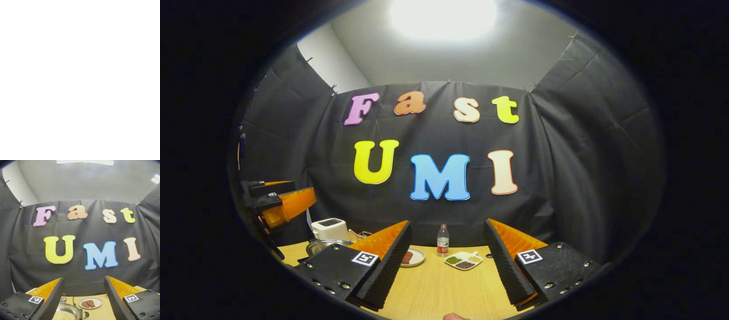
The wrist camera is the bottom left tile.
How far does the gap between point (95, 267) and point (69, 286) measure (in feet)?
1.225

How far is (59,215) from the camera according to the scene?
1.057 meters

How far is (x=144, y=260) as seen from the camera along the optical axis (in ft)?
2.601

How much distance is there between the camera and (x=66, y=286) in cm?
74.9

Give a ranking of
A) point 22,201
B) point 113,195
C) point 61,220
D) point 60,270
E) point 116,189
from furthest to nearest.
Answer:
point 113,195 > point 116,189 > point 22,201 > point 61,220 > point 60,270

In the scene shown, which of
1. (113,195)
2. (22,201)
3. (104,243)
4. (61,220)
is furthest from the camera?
(113,195)

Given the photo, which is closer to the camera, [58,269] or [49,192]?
[58,269]

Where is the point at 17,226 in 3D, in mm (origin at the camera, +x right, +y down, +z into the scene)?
(-900, -222, 936)

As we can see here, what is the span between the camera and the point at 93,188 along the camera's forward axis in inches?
83.44

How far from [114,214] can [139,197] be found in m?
2.431

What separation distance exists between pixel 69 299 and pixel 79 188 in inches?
116.07

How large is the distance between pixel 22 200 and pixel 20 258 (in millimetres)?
1783

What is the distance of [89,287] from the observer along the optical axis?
75.5 cm

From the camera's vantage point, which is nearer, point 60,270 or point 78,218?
point 60,270

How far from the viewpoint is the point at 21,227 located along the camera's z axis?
3.099 feet

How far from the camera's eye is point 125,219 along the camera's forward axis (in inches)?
41.67

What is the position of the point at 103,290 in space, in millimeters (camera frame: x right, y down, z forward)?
(257, 646, 733)

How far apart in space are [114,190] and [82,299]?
10.188 feet

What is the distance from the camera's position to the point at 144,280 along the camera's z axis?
59.9 cm

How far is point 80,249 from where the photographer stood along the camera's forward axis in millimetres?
883

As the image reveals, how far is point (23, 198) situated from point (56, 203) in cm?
133.6

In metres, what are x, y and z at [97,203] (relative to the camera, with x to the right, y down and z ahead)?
(0.269, -0.663, 1.184)

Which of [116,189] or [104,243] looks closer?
[104,243]
